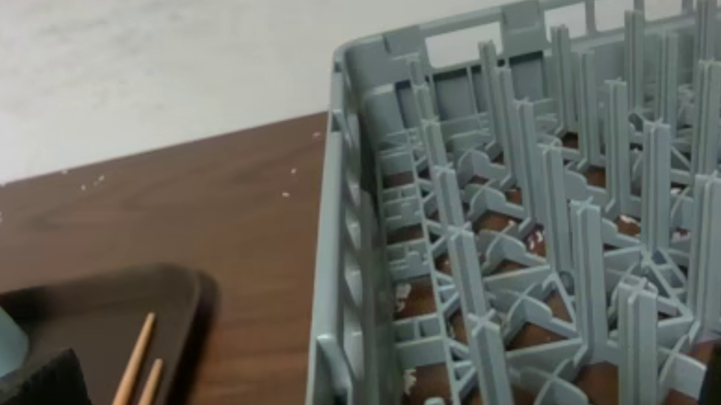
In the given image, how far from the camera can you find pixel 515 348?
0.291 meters

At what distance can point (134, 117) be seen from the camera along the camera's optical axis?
0.620m

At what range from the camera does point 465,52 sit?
0.491 m

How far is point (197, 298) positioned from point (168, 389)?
0.224 feet

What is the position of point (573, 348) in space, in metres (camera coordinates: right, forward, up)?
(0.098, 0.273, -0.067)

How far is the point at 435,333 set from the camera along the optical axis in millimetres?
315

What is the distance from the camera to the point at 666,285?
296mm

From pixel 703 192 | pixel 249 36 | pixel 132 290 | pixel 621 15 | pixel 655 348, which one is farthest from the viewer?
pixel 249 36

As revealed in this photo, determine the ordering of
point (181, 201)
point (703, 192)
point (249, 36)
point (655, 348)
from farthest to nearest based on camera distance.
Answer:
point (249, 36), point (181, 201), point (703, 192), point (655, 348)

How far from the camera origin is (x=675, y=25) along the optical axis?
0.436 m

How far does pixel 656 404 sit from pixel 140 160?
532 mm

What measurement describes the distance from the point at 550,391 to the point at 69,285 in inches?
13.42

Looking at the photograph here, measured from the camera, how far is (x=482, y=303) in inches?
10.11

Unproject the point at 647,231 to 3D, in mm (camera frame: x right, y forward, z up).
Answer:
(156, 319, -16)

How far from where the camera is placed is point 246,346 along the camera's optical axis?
357mm

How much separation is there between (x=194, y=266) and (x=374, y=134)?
169mm

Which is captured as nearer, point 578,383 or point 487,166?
point 578,383

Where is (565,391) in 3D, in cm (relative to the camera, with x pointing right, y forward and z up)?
(8.8, 25.5, -8.0)

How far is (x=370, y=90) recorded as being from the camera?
1.562ft

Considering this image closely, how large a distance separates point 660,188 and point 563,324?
0.297ft

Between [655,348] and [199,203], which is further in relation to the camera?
[199,203]

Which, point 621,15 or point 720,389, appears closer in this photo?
point 720,389

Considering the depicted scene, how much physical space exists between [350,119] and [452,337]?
0.491ft
